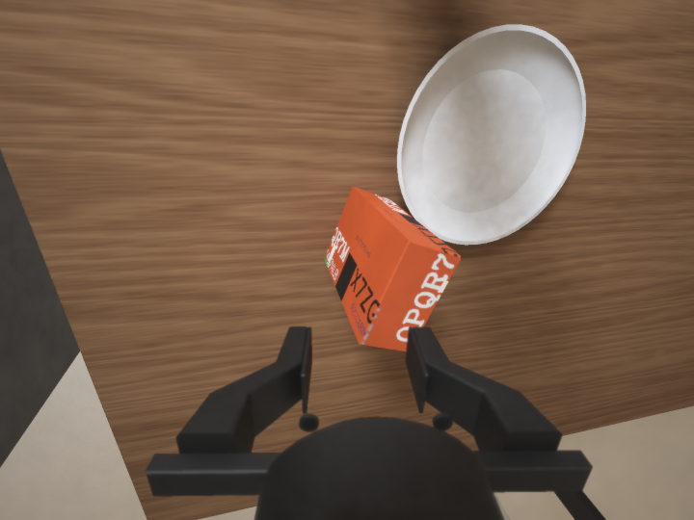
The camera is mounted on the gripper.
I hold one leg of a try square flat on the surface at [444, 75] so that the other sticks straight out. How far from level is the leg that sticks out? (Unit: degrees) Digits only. 66
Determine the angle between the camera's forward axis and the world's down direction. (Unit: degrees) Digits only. 29
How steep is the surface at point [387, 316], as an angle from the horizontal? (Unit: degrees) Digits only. 0
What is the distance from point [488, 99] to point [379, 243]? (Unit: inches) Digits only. 7.1
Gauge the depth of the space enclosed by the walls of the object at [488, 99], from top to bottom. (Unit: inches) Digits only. 0.5
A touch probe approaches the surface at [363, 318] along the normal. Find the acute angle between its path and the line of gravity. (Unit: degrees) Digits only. 90
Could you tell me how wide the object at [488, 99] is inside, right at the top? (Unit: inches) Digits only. 7.1
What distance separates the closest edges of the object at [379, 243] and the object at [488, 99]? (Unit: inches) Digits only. 0.3
